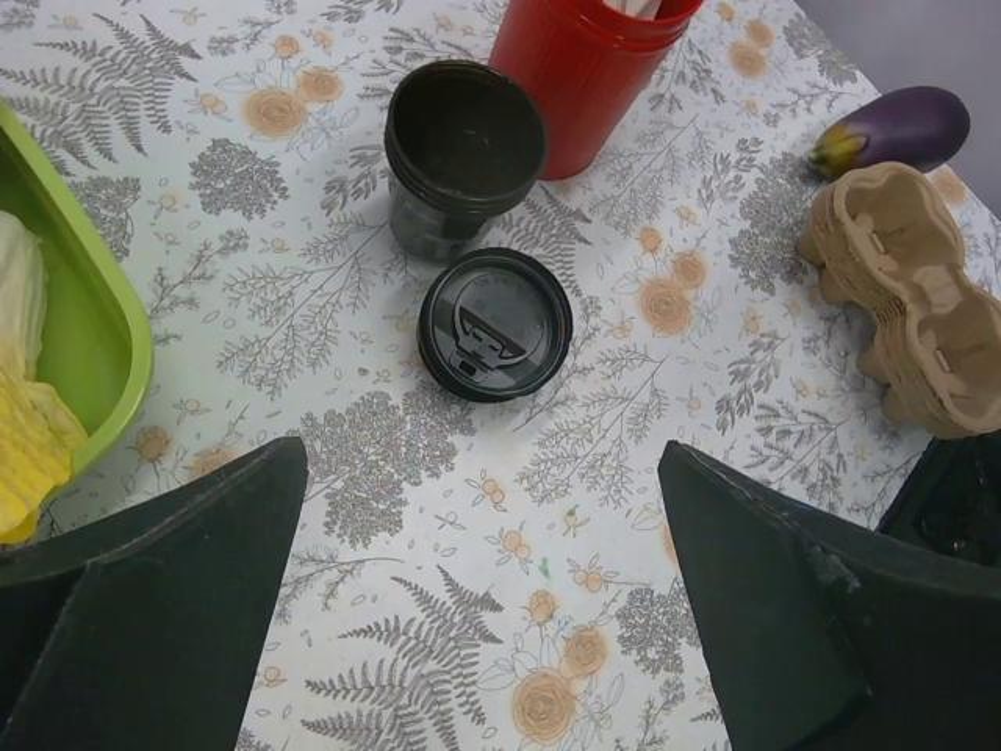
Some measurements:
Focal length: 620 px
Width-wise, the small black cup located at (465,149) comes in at eighty-eight millimetres.
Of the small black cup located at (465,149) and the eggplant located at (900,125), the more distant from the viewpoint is the eggplant.
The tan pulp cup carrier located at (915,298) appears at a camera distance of four hundred fifty-three millimetres.
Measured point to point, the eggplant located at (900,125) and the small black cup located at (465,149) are three hundred eighty-three millimetres apart.
